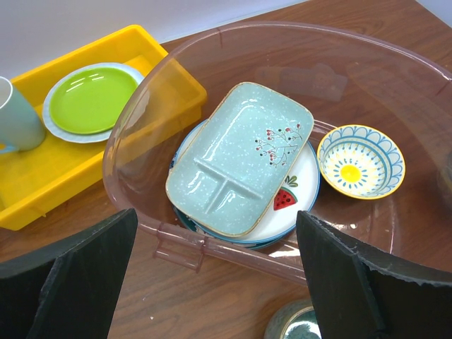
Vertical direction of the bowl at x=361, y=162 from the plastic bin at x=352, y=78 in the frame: down
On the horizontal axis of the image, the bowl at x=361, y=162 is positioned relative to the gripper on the right.
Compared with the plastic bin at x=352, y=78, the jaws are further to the left in the image.
